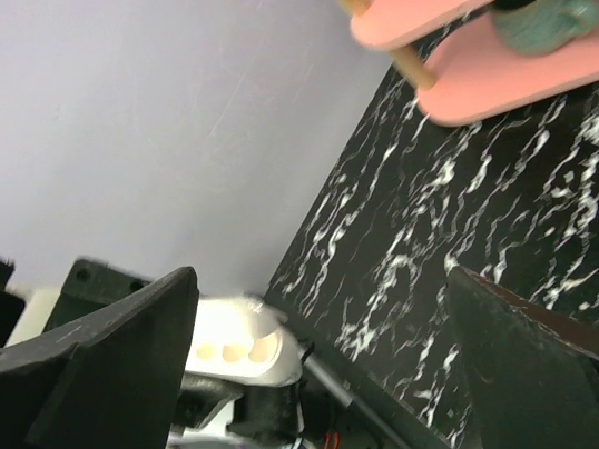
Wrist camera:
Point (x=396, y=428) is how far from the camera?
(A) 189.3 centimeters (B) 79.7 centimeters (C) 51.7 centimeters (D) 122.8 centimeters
C
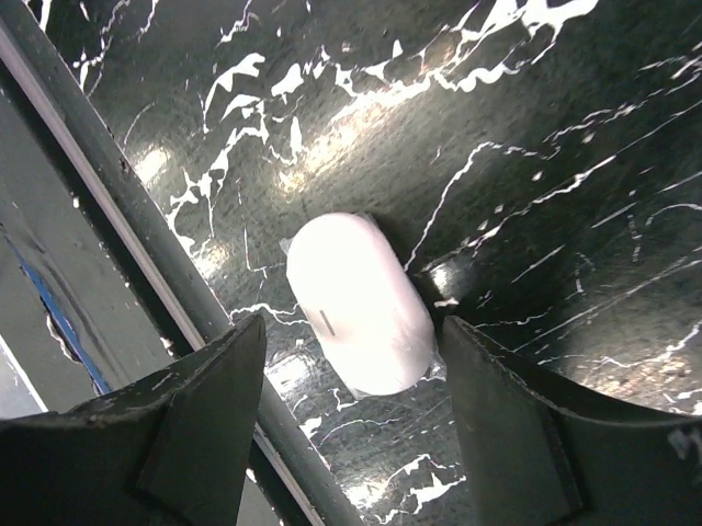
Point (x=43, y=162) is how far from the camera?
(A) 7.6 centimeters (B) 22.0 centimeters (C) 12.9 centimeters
B
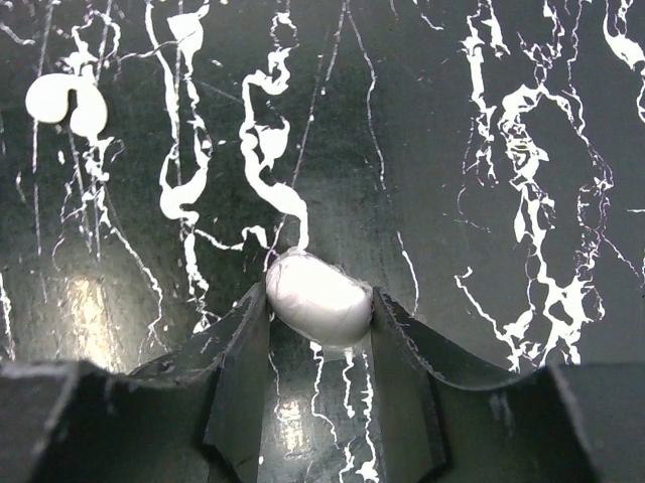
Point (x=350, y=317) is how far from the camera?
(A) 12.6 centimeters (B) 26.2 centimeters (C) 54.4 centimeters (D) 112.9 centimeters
A
